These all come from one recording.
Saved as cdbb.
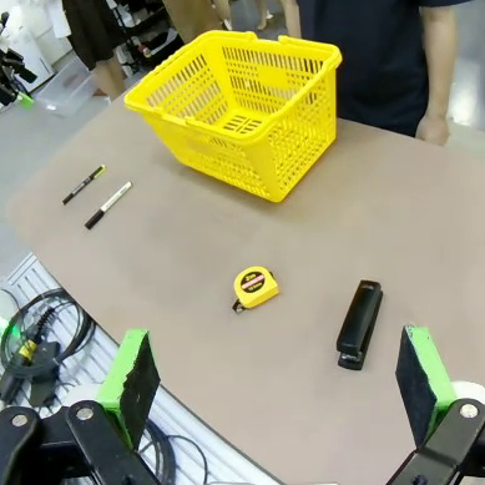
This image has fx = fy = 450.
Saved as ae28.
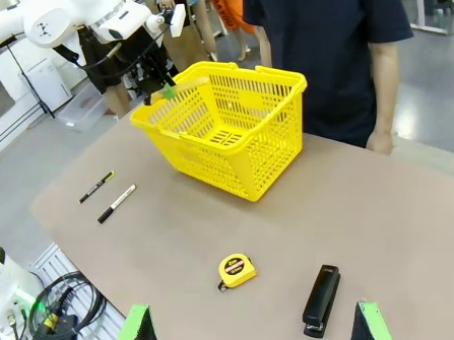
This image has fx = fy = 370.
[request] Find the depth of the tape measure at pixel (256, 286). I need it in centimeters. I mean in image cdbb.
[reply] 66.7
